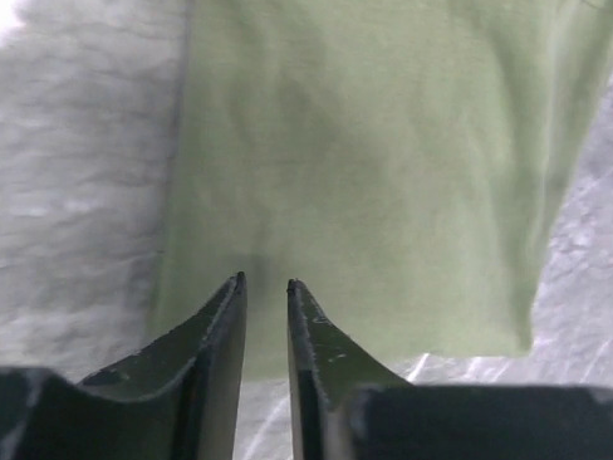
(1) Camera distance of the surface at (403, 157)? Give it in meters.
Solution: 0.224 meters.
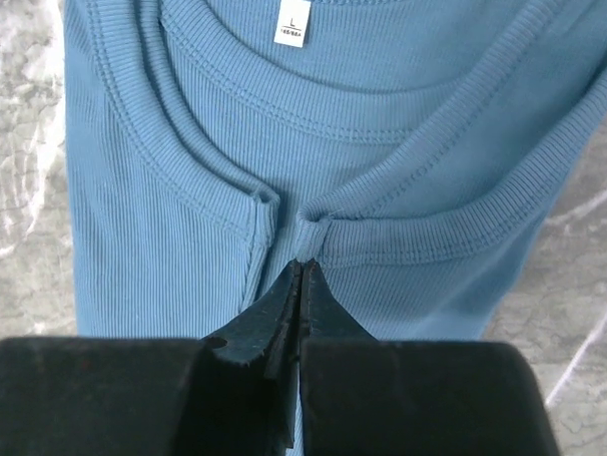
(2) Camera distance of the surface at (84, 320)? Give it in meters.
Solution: 0.196 meters.
